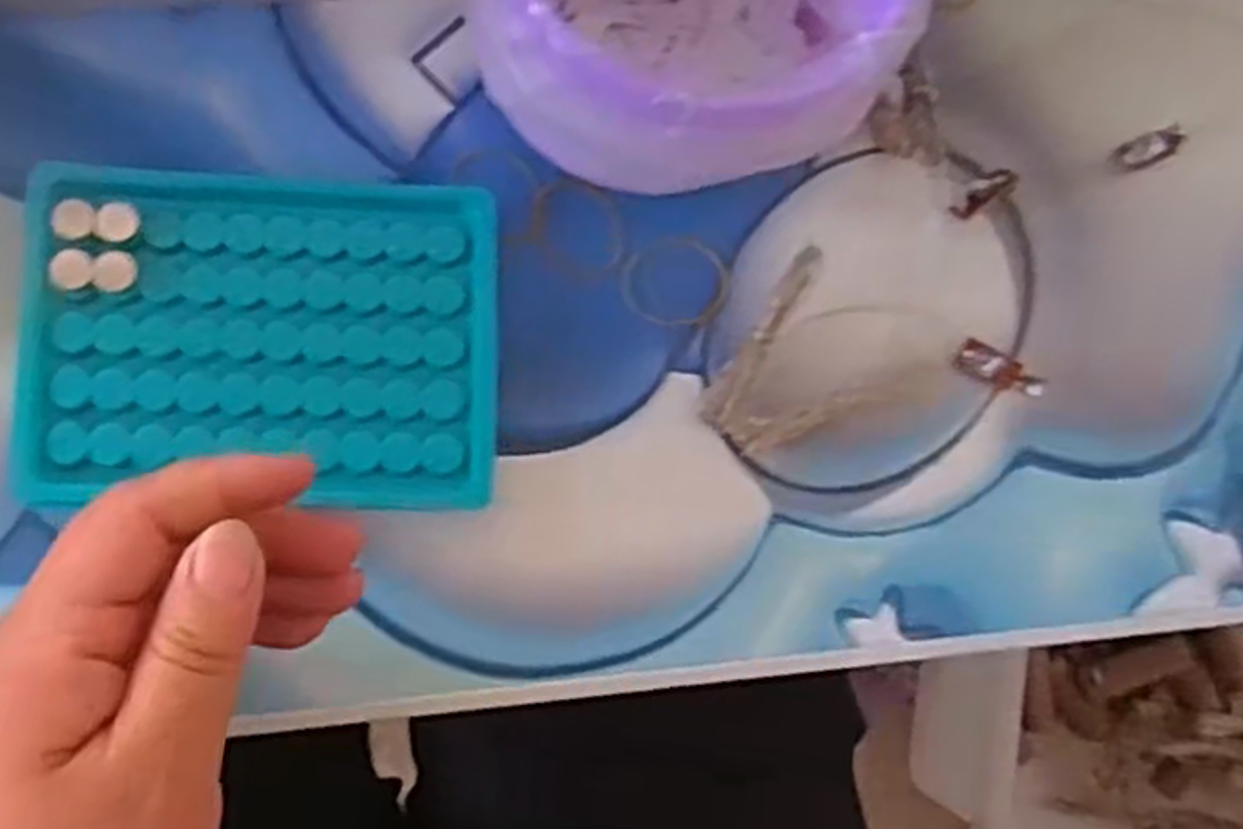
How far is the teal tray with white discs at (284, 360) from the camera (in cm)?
34.8
